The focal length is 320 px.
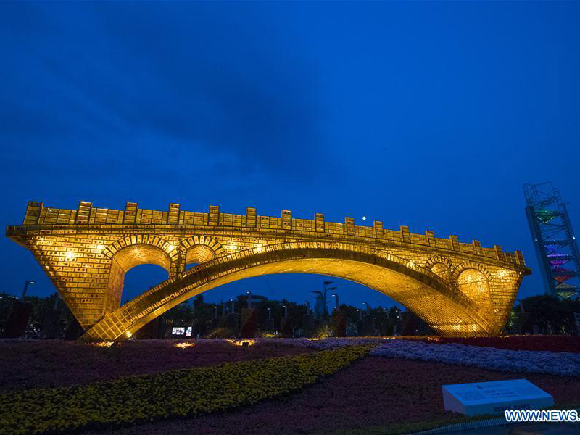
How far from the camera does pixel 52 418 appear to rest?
271 inches

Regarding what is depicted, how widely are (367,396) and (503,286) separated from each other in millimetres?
20679

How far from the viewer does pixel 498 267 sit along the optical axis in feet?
80.9

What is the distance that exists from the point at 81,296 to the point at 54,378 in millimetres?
6948

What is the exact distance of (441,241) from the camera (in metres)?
23.6

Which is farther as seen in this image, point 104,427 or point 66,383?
point 66,383

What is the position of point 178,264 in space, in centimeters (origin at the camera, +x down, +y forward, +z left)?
(247, 1677, 575)

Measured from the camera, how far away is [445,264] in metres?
23.0

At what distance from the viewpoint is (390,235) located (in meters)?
22.2

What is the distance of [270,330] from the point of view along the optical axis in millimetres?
44040

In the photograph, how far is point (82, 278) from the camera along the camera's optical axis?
15.3m

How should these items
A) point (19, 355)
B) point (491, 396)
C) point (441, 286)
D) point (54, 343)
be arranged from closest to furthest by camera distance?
point (491, 396) → point (19, 355) → point (54, 343) → point (441, 286)

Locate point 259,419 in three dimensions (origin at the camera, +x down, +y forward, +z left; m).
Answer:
(4.57, 7.30, 0.68)

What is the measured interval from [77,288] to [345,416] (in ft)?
44.9

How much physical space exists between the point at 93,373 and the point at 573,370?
1603 cm

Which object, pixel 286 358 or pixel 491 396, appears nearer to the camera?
pixel 491 396

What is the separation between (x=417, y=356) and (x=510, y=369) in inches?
125

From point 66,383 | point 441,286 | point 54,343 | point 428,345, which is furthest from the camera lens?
point 441,286

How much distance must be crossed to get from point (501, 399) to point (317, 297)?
52.2 meters

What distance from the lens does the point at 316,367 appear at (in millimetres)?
11041

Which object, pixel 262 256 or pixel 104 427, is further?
pixel 262 256

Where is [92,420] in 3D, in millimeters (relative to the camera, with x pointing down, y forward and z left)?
(4278, 6851, 4161)

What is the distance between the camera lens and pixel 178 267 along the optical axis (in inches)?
658
